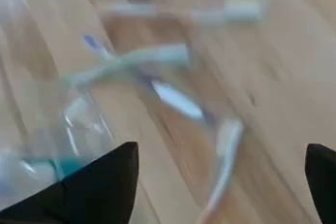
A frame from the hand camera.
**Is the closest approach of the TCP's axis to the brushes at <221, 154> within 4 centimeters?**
No

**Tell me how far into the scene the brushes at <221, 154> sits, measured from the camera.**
Depth: 27 centimeters.

